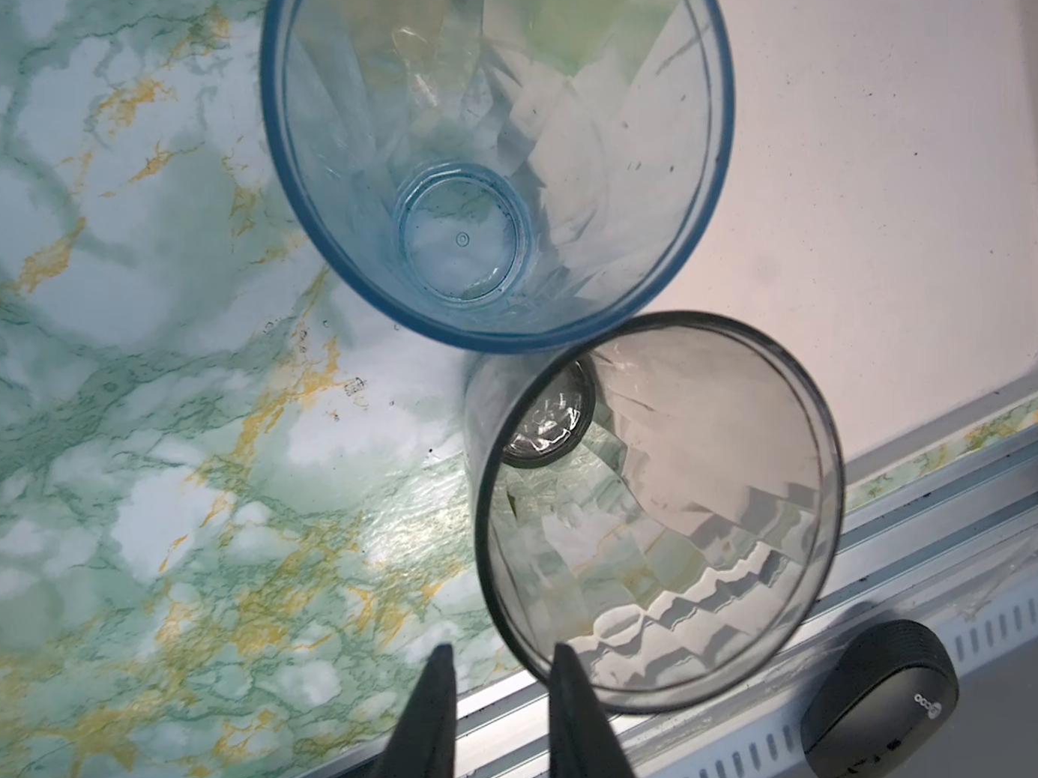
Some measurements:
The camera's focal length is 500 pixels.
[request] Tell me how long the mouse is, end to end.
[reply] Approximately 0.09 m.
